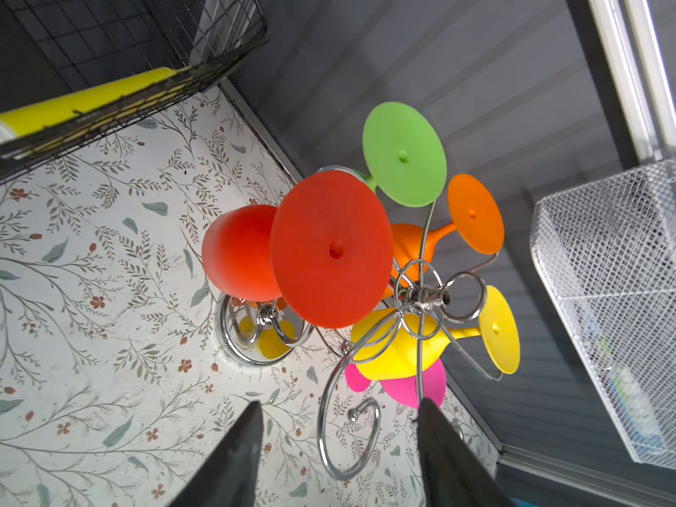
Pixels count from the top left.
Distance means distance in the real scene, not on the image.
Say how far the spot at (654, 457) is from the spot at (429, 386).
Answer: 12.1 inches
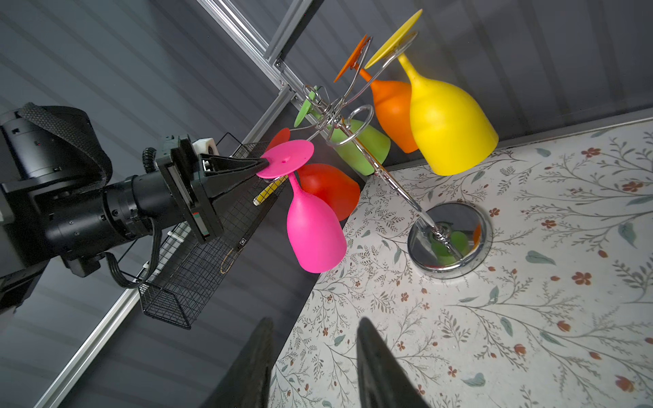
Say how far the spot at (267, 92) is from the spot at (252, 385).
Answer: 27.7 inches
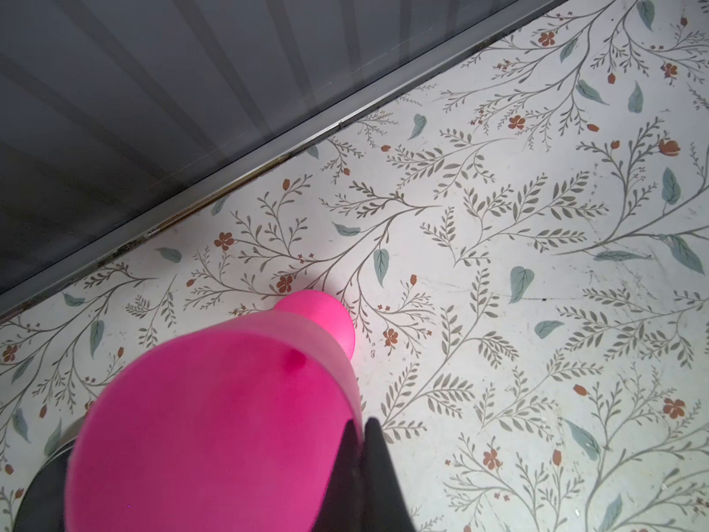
Say how far the spot at (588, 374) is from the spot at (284, 165).
Answer: 12.5 inches
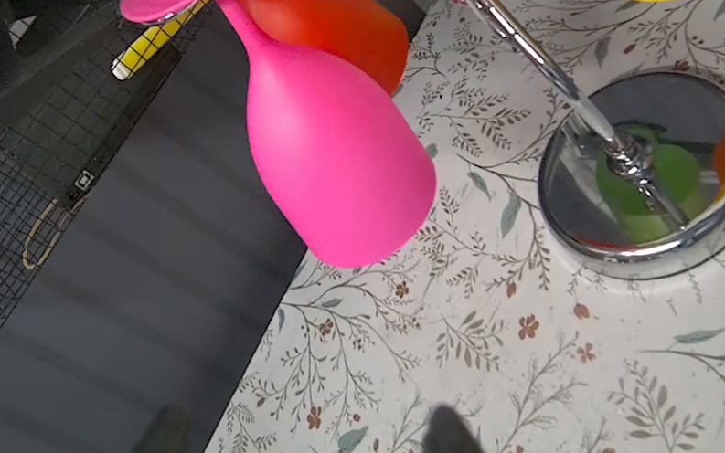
Say how far the spot at (336, 112) is from the spot at (659, 122).
Answer: 10.6 inches
